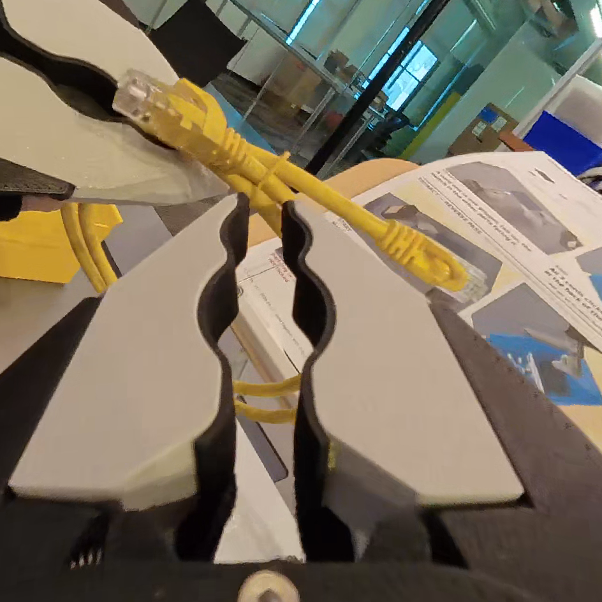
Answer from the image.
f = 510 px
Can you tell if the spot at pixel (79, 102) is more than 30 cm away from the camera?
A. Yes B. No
B.
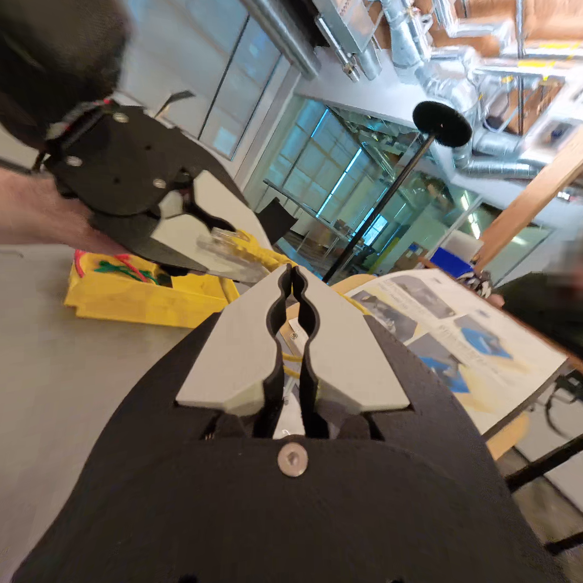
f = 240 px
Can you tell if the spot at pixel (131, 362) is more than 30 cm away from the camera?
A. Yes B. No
A.
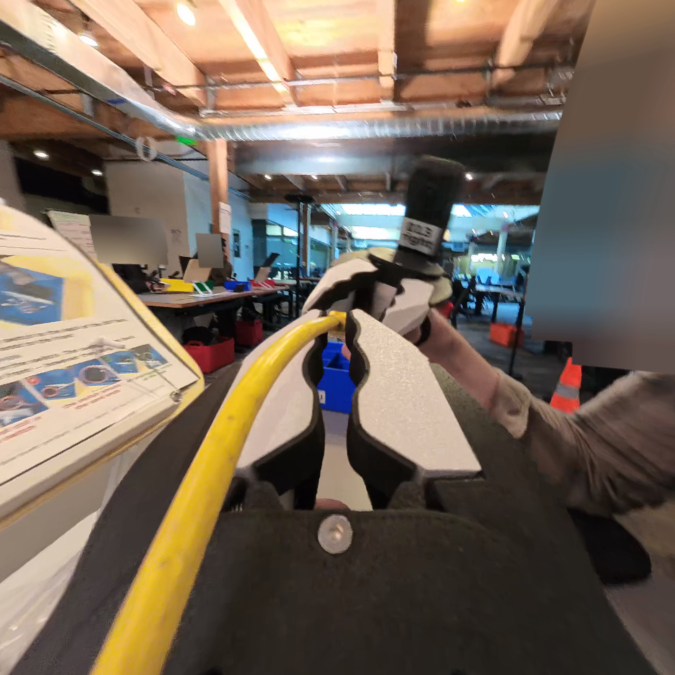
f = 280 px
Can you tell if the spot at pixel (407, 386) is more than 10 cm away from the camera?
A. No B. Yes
A.
